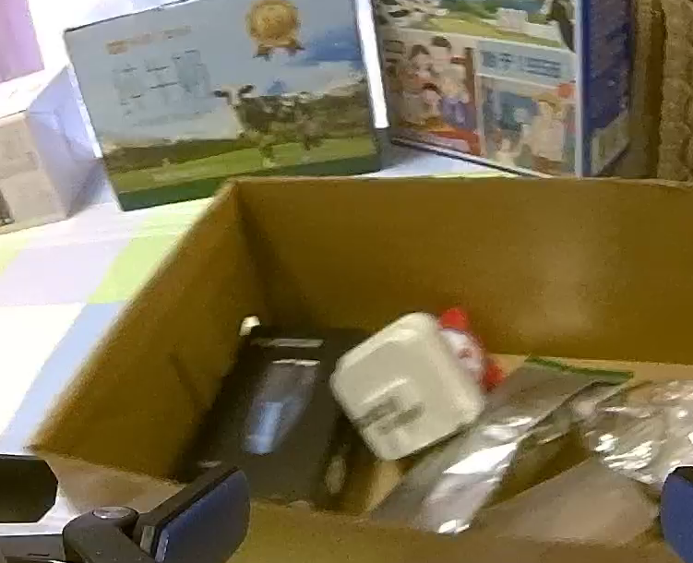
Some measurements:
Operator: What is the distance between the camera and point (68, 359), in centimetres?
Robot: 51.8 centimetres
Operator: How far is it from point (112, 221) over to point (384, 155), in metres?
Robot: 0.284 metres
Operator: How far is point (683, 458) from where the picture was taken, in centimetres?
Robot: 29.7 centimetres
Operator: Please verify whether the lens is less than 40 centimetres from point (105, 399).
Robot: yes
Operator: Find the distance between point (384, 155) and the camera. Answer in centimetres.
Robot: 67.9 centimetres
